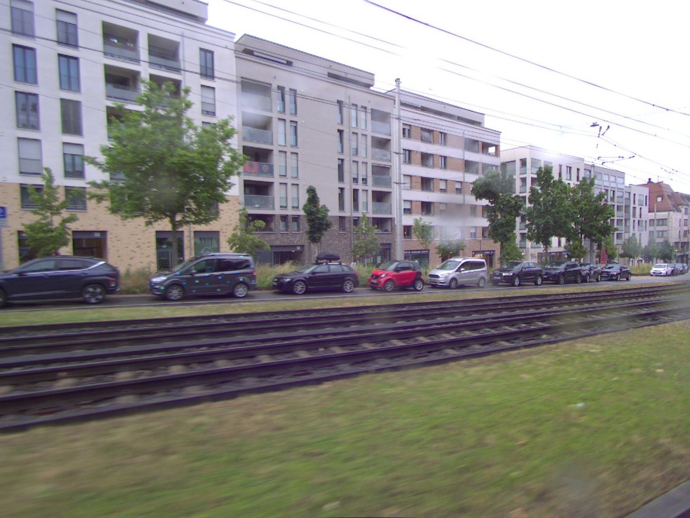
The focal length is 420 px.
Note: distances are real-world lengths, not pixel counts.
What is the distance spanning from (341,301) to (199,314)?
419cm

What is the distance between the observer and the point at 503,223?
30219 millimetres

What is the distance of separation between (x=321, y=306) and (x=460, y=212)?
47.7 meters

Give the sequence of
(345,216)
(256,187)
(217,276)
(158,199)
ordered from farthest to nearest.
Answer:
1. (345,216)
2. (256,187)
3. (158,199)
4. (217,276)

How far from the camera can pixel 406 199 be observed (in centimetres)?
5074

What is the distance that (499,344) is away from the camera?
6.94 m

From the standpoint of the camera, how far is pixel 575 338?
6.98 metres

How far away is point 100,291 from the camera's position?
15475 millimetres

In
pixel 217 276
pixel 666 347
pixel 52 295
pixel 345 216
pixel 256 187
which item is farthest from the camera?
pixel 345 216

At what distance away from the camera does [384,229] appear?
4906 centimetres

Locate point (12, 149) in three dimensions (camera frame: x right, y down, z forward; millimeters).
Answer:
(-21494, -6844, 29157)

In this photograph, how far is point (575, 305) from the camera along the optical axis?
42.6 feet

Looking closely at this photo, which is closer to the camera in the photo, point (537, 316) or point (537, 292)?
point (537, 316)

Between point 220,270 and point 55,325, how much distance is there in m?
8.12

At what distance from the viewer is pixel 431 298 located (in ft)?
46.8

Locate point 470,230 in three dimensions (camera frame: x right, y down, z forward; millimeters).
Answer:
(17550, -3830, 58260)

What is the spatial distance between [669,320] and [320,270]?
47.8ft

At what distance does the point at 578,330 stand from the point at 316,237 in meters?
17.0

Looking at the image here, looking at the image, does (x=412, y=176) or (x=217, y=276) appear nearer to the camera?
(x=217, y=276)

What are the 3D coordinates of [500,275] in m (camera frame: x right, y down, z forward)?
(9.99, 1.01, 26.73)

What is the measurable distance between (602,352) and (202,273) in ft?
47.3

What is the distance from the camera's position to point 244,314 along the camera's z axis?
1113 cm

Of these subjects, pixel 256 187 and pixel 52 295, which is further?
pixel 256 187
